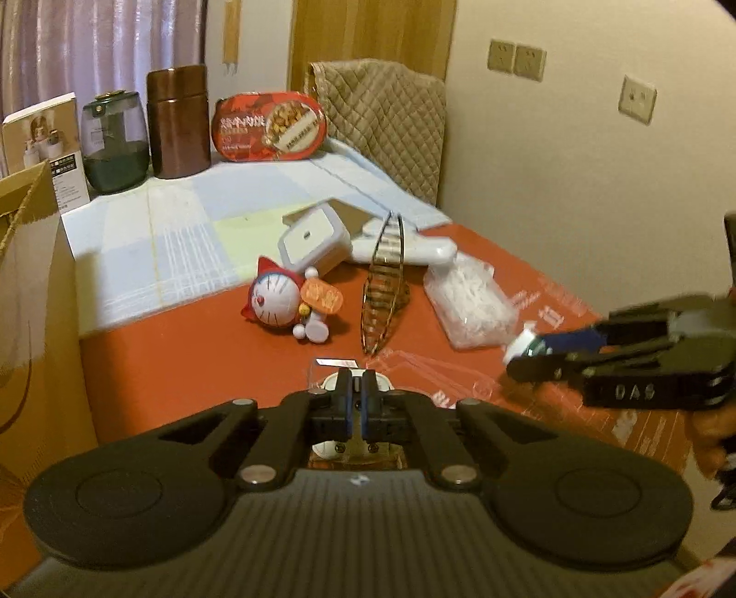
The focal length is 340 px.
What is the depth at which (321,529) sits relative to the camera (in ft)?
0.150

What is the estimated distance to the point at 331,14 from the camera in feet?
1.837

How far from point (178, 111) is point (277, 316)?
43.4cm

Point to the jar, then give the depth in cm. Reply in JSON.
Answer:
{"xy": [524, 342], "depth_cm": 20.4}

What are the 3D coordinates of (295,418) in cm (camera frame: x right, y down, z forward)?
(-1.6, 3.3, 8.3)

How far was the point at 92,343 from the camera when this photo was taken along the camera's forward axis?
0.219m

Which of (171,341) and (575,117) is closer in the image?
(171,341)

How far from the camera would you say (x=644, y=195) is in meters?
0.546

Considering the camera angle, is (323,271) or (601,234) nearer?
(323,271)

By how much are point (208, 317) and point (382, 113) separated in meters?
0.665

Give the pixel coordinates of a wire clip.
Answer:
(331, 382)

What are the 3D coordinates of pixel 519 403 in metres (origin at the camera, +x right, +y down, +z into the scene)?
(0.116, 0.080, 0.220)

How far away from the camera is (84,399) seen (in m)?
0.169

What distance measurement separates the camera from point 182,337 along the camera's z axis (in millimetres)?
242

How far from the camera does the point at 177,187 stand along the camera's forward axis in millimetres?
465

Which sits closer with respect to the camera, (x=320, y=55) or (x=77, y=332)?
(x=77, y=332)

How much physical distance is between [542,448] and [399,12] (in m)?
0.932

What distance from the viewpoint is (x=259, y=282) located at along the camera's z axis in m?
0.242

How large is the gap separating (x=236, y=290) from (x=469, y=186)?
836 mm
